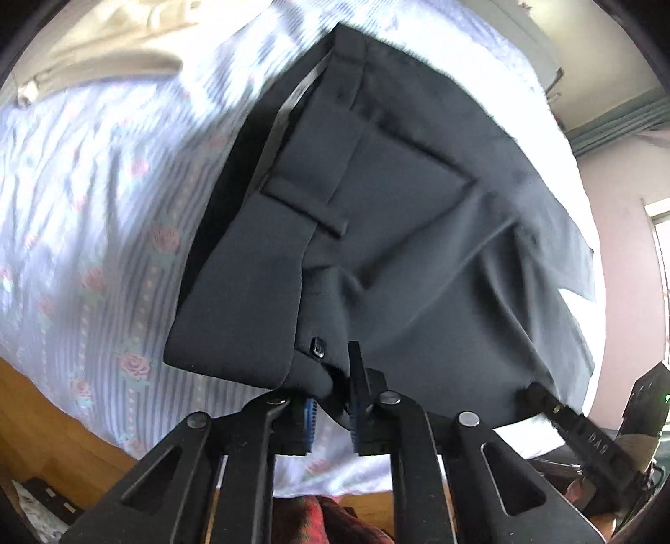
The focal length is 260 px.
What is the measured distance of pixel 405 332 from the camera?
155 millimetres

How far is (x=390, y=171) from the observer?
0.545ft

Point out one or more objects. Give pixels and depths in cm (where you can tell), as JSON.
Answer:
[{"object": "cream cloth", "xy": [104, 54]}, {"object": "bed", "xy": [83, 234]}, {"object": "dark pants", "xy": [398, 217], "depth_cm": 16.0}]

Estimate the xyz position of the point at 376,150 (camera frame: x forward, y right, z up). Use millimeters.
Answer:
(168, 33, 98)

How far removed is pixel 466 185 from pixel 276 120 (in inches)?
6.73

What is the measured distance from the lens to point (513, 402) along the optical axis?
0.550 feet

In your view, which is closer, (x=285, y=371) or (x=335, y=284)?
(x=285, y=371)

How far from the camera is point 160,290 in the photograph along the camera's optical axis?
0.124 meters

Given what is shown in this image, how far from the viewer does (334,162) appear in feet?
0.443

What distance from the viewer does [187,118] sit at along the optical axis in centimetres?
14.2

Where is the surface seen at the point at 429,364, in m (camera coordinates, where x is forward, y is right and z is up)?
(0.156, 0.065, -0.053)

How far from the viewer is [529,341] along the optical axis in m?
0.180

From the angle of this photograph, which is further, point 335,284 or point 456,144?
point 456,144

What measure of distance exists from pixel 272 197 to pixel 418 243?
3.85 inches

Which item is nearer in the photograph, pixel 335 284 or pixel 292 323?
pixel 292 323

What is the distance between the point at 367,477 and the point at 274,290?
17.5 centimetres

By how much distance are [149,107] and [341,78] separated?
6.54 inches

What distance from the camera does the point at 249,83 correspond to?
16.1 centimetres
